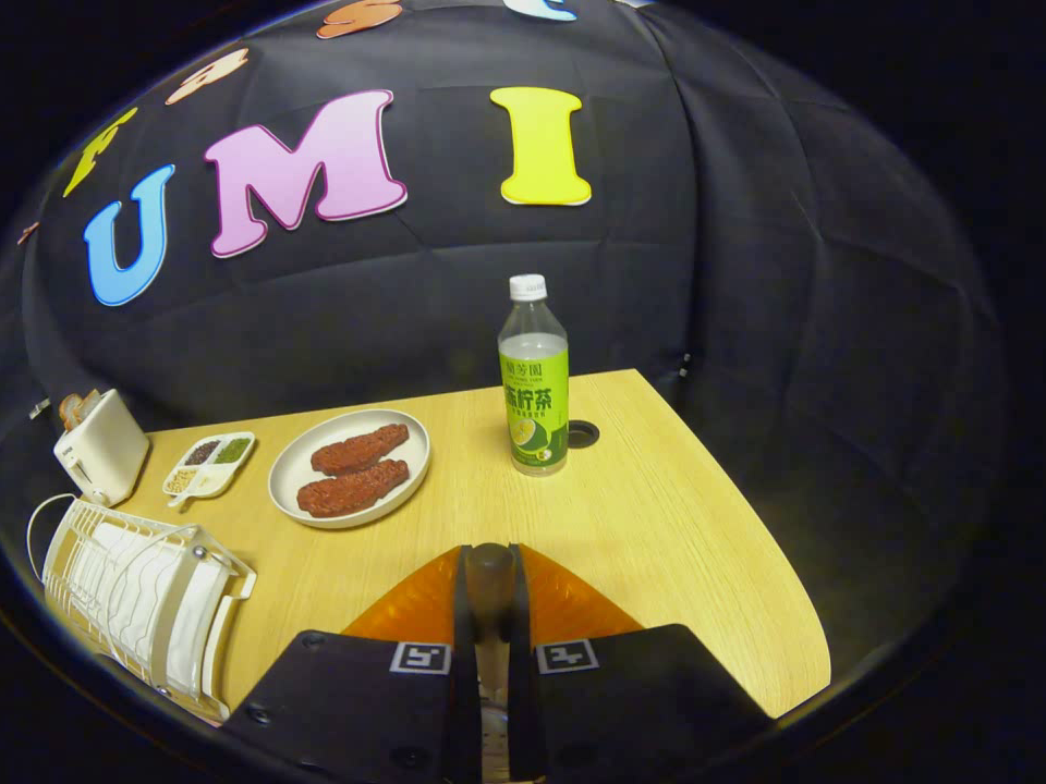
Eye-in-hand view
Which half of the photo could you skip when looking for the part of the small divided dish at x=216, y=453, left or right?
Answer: right
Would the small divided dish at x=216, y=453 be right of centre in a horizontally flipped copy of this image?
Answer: yes
